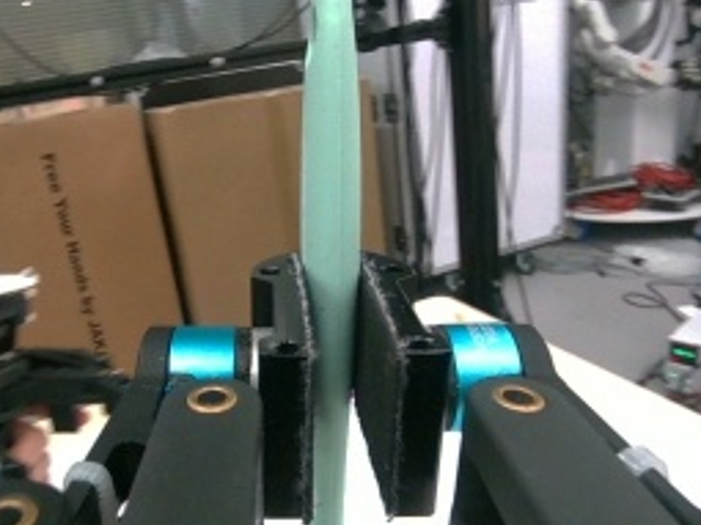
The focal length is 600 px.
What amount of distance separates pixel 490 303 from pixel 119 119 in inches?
48.08

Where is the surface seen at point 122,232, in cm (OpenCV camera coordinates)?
(-74.1, -9.9, 186.1)

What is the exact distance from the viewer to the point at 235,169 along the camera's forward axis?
191.5cm

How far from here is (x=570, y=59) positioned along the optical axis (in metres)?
2.700

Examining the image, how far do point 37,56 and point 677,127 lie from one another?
9.674 ft

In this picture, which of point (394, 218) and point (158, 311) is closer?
point (158, 311)

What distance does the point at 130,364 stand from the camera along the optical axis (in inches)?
77.67

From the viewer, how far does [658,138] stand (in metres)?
2.999

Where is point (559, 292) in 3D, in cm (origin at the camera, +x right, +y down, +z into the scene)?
(77.8, 11.8, 238.9)

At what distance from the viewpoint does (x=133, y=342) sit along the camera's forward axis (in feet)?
6.440

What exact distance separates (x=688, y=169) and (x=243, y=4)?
220.4cm

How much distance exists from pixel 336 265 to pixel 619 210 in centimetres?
298.5

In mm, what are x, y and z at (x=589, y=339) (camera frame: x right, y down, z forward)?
(758, 251, 2036)

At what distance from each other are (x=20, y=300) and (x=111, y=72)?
92.0 centimetres

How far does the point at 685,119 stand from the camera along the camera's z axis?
126.52 inches

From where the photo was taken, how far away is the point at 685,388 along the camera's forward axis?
5.458ft

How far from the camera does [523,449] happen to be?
0.201ft

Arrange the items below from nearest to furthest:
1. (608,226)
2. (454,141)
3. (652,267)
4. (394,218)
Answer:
1. (454,141)
2. (394,218)
3. (652,267)
4. (608,226)

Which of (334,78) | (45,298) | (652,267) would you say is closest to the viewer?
(334,78)

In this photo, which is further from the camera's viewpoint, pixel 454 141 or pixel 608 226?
pixel 608 226

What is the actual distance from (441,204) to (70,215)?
1.114 meters

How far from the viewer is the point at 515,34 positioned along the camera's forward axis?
229.2 cm

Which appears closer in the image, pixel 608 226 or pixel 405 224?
pixel 405 224
